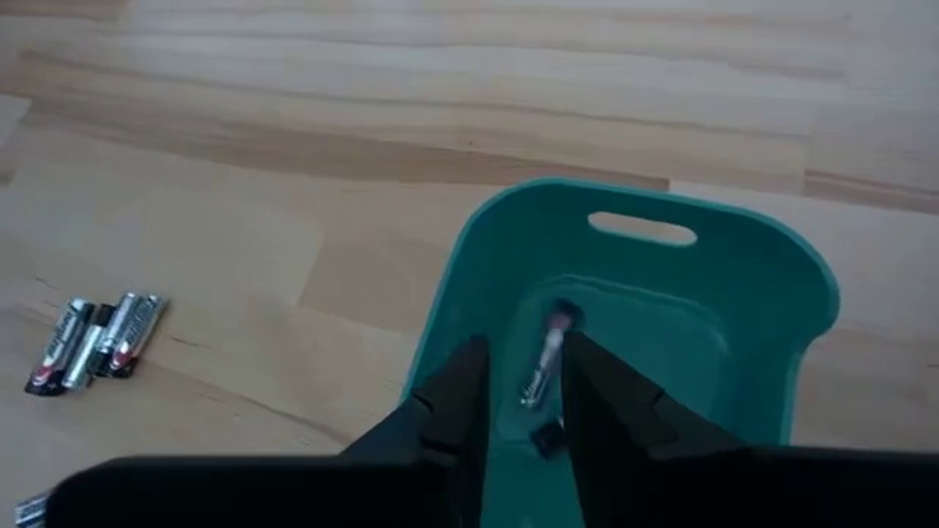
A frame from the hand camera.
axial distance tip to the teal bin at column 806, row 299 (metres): 0.02
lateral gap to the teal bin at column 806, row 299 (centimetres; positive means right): 8
